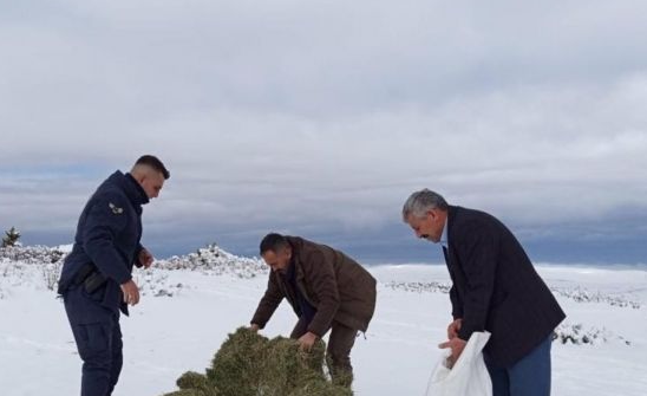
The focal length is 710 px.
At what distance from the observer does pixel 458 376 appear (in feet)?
15.5

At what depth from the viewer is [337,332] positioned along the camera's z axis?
6.52 meters

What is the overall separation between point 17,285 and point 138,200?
9.12m

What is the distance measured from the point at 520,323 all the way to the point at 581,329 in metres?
10.3

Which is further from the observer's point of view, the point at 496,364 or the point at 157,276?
the point at 157,276

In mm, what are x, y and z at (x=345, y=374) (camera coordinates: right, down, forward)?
(180, 1464, 5963)

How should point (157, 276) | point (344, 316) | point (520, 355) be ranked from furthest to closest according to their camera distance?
point (157, 276)
point (344, 316)
point (520, 355)

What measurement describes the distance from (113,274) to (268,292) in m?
1.67

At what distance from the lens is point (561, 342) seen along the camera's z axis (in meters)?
13.2

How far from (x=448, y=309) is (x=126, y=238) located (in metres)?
12.7

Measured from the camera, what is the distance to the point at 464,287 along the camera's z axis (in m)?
4.80

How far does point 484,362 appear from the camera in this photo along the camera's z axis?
4855 mm

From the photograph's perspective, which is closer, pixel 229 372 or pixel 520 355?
pixel 520 355

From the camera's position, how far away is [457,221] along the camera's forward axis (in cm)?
461

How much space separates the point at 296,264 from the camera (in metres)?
6.06

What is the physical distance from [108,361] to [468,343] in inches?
108

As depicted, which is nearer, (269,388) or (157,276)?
(269,388)

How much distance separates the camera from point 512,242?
4637 mm

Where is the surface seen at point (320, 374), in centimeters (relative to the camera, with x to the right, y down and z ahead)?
(-2, 139, 567)

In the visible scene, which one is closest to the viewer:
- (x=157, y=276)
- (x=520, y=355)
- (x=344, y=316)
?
(x=520, y=355)

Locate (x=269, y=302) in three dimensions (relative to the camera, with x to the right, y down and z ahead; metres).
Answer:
(-0.49, 0.95, 6.54)

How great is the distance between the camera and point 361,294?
6528mm

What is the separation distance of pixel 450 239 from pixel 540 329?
793mm
